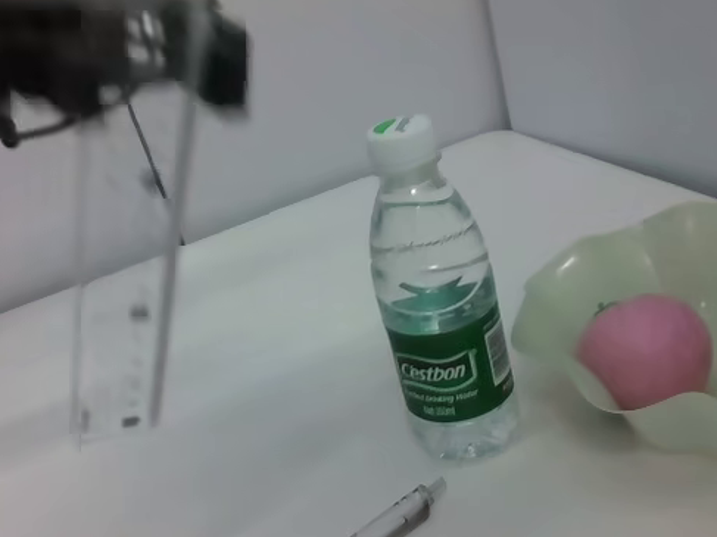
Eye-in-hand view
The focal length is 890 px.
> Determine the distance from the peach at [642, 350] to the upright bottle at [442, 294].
approximately 10.2cm
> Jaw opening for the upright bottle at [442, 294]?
approximately 5.9cm
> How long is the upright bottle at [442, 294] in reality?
approximately 17.8cm
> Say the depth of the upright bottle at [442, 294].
approximately 42.4cm
